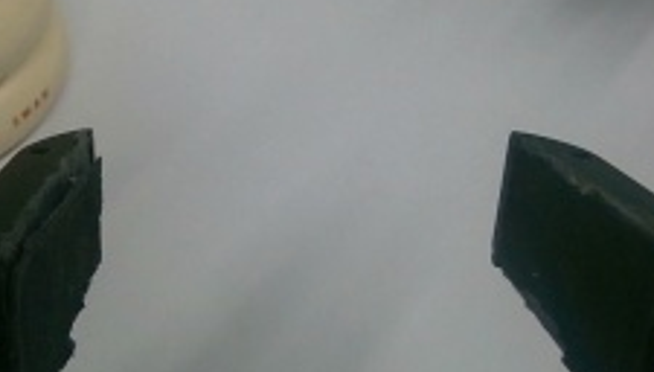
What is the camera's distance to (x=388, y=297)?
8.48 inches

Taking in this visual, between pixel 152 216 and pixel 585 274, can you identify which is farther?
pixel 152 216

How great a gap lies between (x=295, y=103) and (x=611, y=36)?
16.1 centimetres

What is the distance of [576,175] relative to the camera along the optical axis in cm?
8.9

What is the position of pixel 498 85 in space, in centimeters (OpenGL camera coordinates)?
(7.1, 4.3, -27.6)

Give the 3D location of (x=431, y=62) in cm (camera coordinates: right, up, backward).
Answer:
(4.4, 5.3, -27.5)

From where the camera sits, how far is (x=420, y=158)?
248 mm

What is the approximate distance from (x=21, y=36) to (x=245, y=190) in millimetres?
91

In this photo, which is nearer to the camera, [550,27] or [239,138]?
[239,138]

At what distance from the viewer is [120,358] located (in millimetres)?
186

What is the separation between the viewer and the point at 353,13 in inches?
11.07

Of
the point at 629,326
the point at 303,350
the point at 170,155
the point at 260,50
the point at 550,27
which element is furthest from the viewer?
the point at 550,27

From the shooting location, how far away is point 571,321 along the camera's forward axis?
0.089m

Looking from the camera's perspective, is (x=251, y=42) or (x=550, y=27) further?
(x=550, y=27)

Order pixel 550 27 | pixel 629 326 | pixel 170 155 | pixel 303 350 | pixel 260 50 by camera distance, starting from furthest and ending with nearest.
pixel 550 27, pixel 260 50, pixel 170 155, pixel 303 350, pixel 629 326

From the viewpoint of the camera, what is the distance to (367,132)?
248 millimetres

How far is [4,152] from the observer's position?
0.207 metres

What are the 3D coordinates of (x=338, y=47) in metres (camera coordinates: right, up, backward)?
(0.004, 0.059, -0.268)

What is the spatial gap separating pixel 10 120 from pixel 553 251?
168mm

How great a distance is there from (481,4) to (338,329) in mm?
176

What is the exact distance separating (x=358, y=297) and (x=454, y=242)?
43 mm

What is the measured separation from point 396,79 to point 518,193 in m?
0.173

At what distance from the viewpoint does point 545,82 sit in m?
0.283
